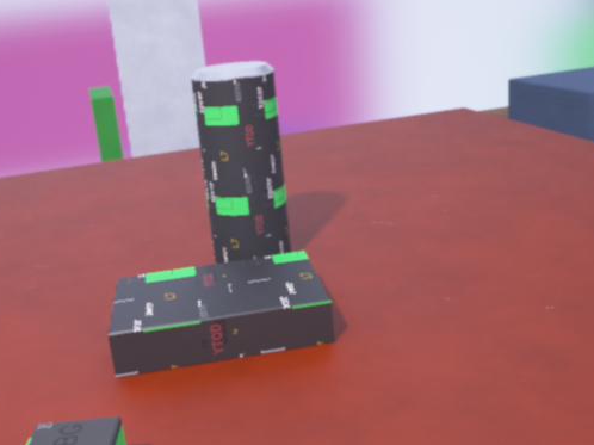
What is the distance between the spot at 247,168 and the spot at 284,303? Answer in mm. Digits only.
111
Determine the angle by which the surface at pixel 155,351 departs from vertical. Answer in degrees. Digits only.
0
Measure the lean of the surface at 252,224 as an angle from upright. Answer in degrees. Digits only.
0
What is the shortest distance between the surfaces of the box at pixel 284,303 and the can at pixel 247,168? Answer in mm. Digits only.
30
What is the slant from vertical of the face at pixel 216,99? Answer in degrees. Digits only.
0
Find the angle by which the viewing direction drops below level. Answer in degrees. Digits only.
19
